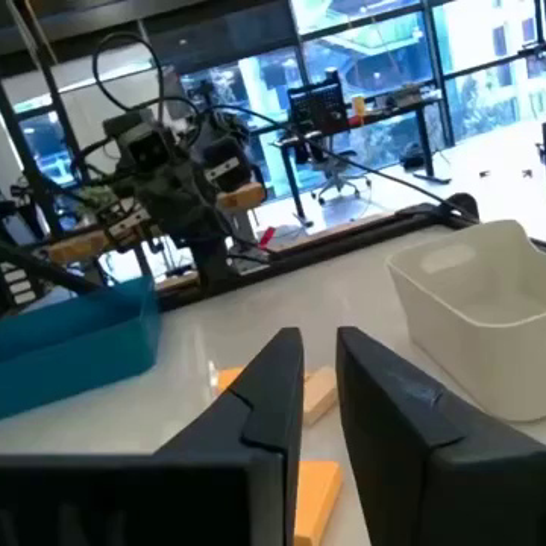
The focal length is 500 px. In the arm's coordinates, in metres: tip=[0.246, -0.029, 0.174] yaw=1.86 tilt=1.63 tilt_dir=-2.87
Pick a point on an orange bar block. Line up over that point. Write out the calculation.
Orange bar block: pixel (320, 472)
Going straight down, the gripper lands: below the picture
Error right in the picture: about -0.029 m
Error up in the picture: about 0.176 m
Picture right, in the arm's axes = (cos(yaw), sin(yaw)) = (cos(1.86), sin(1.86)) = (-0.285, 0.958)
Picture up, in the arm's axes = (-sin(yaw), cos(yaw)) = (-0.958, -0.285)
Move = error right * picture right + error up * picture up = -0.029 * (-0.285, 0.958) + 0.176 * (-0.958, -0.285) = (-0.160, -0.078) m
New position = tip + move = (0.246, -0.029) + (-0.160, -0.078) = (0.086, -0.107) m
Distance to move = sqrt((-0.160)^2 + (-0.078)^2) = 0.178 m
Already lined up (within 0.02 m)? 0.178 >= 0.02, so no
